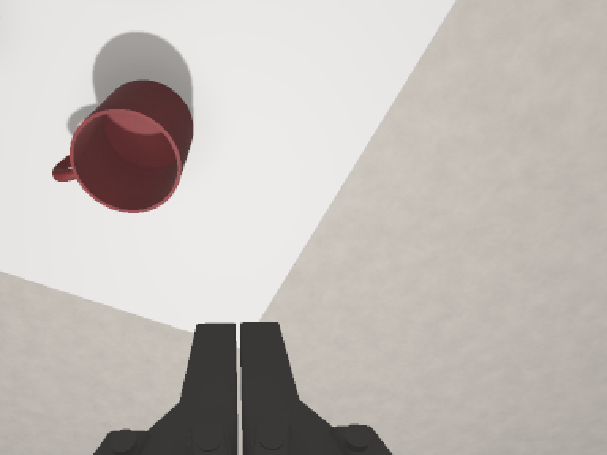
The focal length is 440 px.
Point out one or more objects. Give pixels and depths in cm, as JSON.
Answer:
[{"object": "mug", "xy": [131, 147], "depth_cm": 42.2}]

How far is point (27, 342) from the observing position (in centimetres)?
140.6

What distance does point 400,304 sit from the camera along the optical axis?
1.475 m

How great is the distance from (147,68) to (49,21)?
3.58 inches

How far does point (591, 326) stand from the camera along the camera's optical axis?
5.260 feet

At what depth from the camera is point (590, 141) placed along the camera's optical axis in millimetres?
1248

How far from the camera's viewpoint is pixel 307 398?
1.683m

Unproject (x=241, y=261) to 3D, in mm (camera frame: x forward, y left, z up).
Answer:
(512, 77, -40)

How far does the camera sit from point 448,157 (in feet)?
4.015

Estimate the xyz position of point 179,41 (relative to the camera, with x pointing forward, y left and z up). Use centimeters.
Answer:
(38.3, 11.3, 16.5)

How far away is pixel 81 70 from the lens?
15.08 inches

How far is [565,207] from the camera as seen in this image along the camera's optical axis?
4.416 ft
